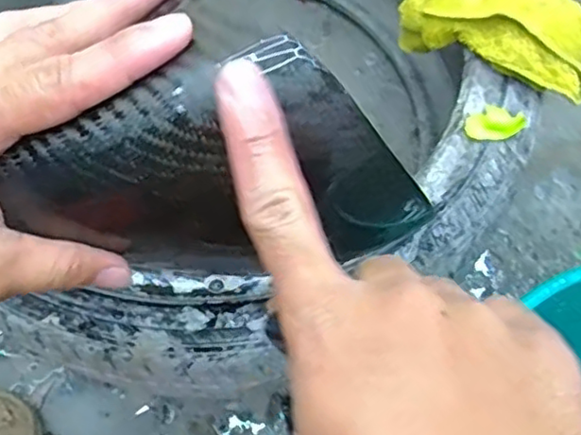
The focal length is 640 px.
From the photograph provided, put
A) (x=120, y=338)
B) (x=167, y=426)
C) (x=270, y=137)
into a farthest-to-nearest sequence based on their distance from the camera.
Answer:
(x=167, y=426), (x=120, y=338), (x=270, y=137)

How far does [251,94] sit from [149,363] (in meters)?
0.32

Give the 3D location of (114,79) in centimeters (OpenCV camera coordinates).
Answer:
(-5.9, -4.6, 21.6)

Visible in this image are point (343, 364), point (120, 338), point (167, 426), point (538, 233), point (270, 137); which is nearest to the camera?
point (343, 364)

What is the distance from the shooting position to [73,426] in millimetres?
650

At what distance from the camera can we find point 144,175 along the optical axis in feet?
0.74

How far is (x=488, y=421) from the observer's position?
162 mm

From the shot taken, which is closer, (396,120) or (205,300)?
(205,300)

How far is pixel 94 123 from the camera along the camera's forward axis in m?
0.22

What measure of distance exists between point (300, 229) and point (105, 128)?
78 mm

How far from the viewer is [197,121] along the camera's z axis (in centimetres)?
21.4

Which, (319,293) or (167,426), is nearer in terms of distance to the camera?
(319,293)

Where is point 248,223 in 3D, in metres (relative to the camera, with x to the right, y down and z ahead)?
(-0.013, 0.002, 0.199)

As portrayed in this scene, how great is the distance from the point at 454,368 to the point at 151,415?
54.6cm

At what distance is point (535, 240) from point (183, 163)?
61.7 cm

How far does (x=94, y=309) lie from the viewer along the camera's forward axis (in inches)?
18.12

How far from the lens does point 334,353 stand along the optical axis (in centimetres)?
17.6

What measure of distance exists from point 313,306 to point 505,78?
0.41 m

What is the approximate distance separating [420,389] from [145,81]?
133 millimetres

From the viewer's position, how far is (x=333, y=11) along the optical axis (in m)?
0.83

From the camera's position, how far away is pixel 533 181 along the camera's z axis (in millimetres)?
745

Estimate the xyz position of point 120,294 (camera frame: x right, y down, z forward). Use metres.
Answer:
(-0.123, 0.056, 0.464)

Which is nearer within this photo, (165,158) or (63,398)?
(165,158)
